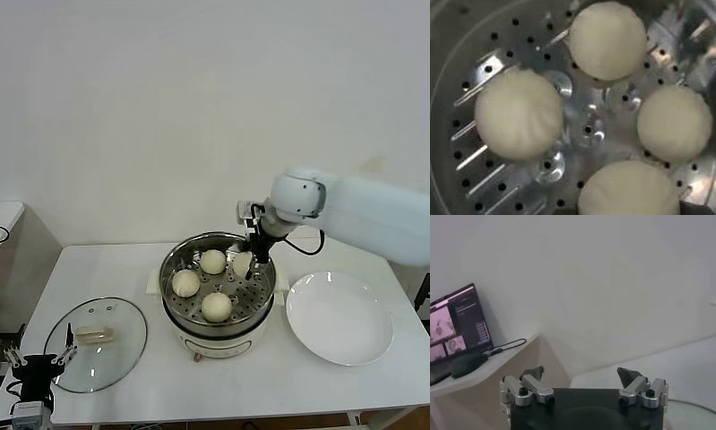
- From the camera's point of view, is the point at 640,55 more than 40 centimeters away?
- no
- Tell me the distance from the viewpoint to the point at 470,35.
- about 32.4 centimeters
- The point at 610,100 is how far from the camera?
- about 32.6 centimeters
- The point at 488,116 closer than the point at 515,61?
- yes
- If I'm looking through this camera, how far away is the point at 600,115?
- about 32.1 centimeters
- How far does the camera sit from the point at 662,155?
- about 30.0 centimeters
- What's the straight distance from the point at 610,100 over to the point at 600,115?
- about 1.9 centimeters
